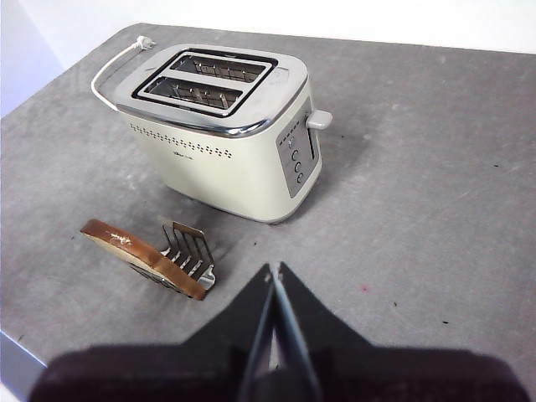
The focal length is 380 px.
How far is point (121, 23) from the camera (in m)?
1.137
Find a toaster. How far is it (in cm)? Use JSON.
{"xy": [226, 121], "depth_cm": 40.2}
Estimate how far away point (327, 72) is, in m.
0.737
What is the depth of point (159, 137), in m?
0.473
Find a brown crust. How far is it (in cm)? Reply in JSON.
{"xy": [118, 238], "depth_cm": 36.4}
